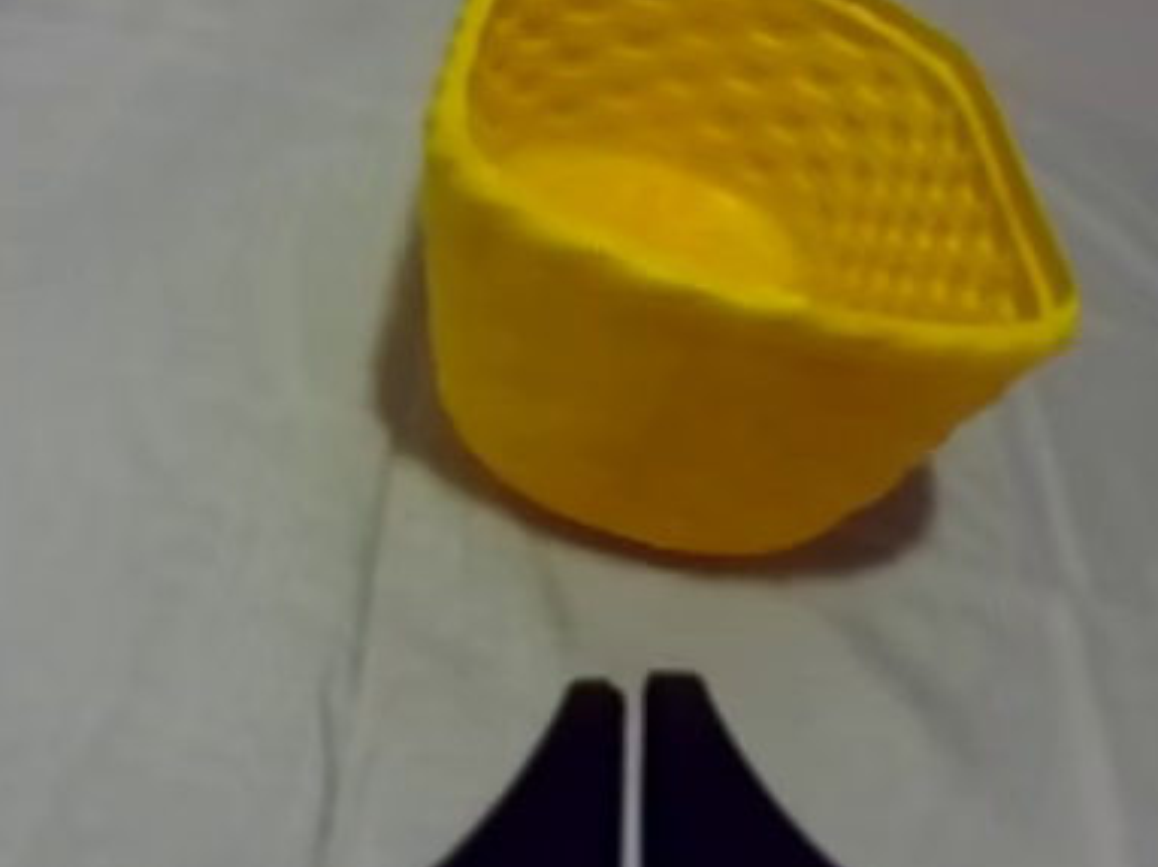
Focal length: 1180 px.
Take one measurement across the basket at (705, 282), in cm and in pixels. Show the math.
Actual span ≈ 15.4 cm
Edge pixels: (423, 151), (1049, 359)
Apparent span = √((1049 - 423)² + (359 - 151)²) = 660 px
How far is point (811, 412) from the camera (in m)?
0.27
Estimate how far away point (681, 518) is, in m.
0.30
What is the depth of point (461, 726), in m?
0.27
